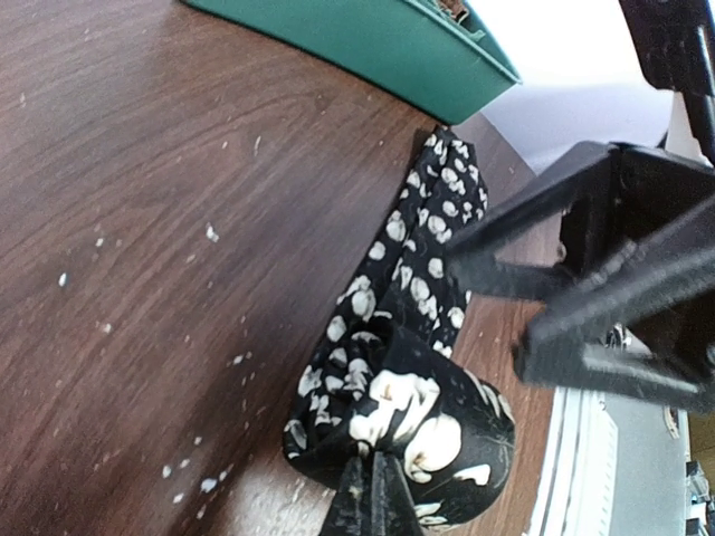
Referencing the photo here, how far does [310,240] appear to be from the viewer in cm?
18.3

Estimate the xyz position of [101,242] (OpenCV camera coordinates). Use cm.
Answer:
(-10.4, -1.4, 12.1)

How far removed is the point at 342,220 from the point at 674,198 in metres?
0.158

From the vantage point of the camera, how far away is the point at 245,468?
0.395 feet

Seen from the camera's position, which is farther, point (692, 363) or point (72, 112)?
point (72, 112)

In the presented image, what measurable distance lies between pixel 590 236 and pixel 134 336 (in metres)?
0.170

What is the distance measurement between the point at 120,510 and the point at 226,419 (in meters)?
0.053

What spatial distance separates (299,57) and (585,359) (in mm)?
275

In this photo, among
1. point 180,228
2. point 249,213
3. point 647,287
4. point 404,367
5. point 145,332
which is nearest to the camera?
point 647,287

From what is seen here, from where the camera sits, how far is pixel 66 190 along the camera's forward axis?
117 millimetres

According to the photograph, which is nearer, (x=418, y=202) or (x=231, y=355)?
(x=231, y=355)

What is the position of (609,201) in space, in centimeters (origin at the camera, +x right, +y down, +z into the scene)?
(8.9, -2.9, 11.7)

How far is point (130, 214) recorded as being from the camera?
132mm

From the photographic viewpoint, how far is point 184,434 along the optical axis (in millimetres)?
113

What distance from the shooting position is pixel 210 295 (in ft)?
0.465

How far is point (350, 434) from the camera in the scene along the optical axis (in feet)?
0.291

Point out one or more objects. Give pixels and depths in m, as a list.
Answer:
- small roll (419, 419): 0.092 m

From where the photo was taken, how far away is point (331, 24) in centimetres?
23.1
